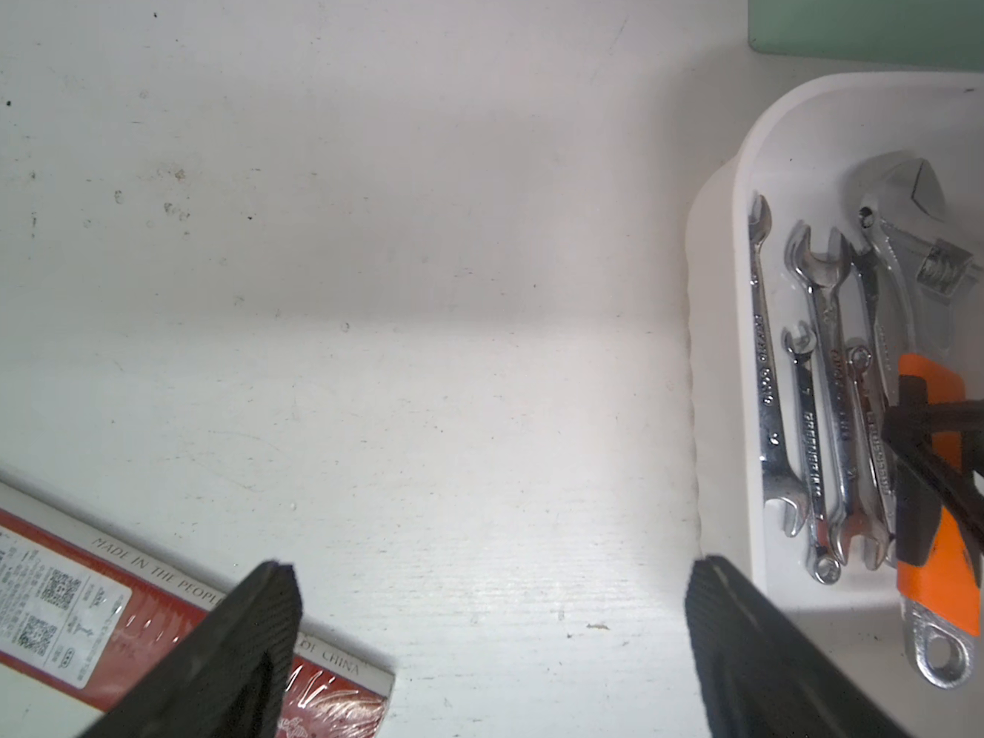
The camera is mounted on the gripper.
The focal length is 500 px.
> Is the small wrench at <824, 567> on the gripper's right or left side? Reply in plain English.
With respect to the fingers, the small wrench at <824, 567> is located on the right.
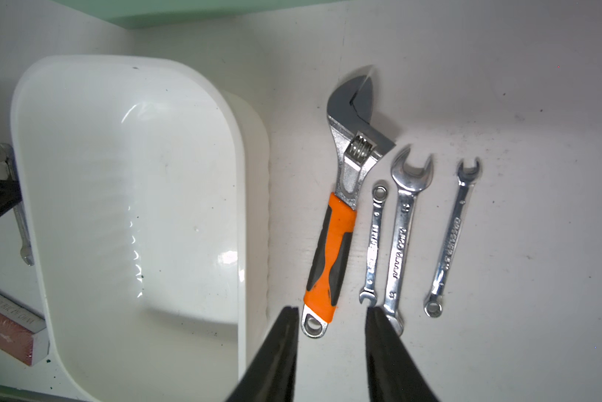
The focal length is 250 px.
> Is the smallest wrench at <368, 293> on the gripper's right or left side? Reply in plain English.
With respect to the fingers, the smallest wrench at <368, 293> is located on the right.
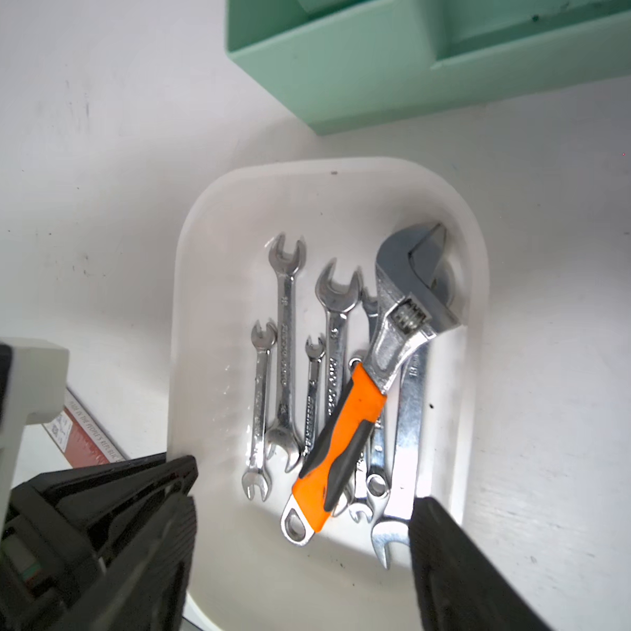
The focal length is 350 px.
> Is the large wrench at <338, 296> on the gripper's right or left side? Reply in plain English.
With respect to the fingers, the large wrench at <338, 296> is located on the right.
